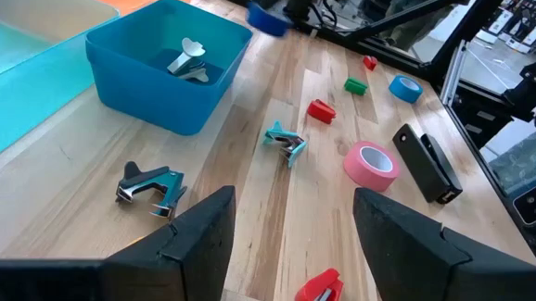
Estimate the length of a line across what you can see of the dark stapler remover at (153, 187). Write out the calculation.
Real size: about 4.5 cm
Edge pixels: (123, 176), (179, 198)
Apparent size = sqrt((179 - 123)^2 + (198 - 176)^2) = 60 px
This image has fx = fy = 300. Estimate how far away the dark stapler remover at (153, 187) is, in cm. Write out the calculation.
Depth = focal length * real size / apparent size = 300 * 4.5 / 60 = 22.5 cm
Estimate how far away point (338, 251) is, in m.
0.270
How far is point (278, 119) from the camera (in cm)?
39.5
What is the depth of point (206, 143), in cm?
31.7
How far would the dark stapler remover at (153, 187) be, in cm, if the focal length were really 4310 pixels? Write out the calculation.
Depth = focal length * real size / apparent size = 4310 * 4.5 / 60 = 323.2 cm
